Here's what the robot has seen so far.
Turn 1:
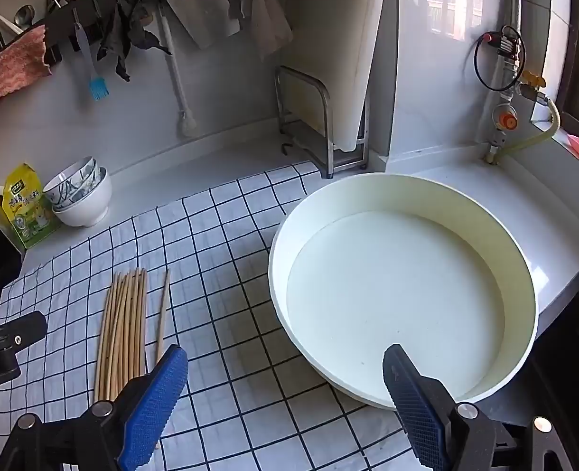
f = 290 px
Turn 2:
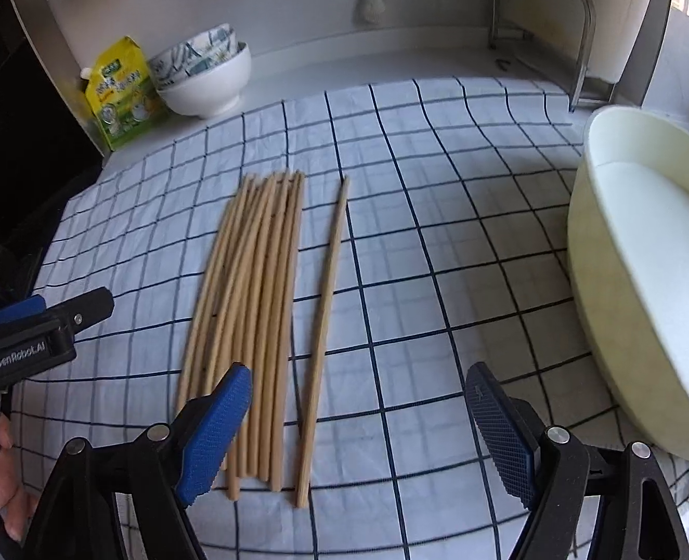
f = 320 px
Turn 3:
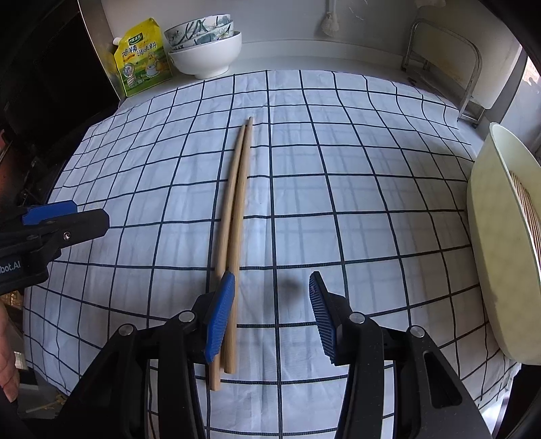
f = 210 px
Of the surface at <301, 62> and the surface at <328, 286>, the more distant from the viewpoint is the surface at <301, 62>.
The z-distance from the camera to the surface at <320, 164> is 17.5 centimeters.
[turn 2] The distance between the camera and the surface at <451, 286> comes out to 19.3 centimeters.
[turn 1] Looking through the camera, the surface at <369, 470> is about 19.4 centimeters away.
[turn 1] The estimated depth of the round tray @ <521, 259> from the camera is 25.3 centimeters.
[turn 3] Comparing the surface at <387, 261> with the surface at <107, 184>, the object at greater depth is the surface at <107, 184>.
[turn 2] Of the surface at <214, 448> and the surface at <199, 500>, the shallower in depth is the surface at <214, 448>.
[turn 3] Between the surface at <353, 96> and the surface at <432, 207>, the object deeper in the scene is the surface at <353, 96>.
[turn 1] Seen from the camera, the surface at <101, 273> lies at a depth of 39.2 centimeters.
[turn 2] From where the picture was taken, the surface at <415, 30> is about 37.3 centimeters away.
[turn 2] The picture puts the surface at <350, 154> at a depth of 27.2 centimeters.
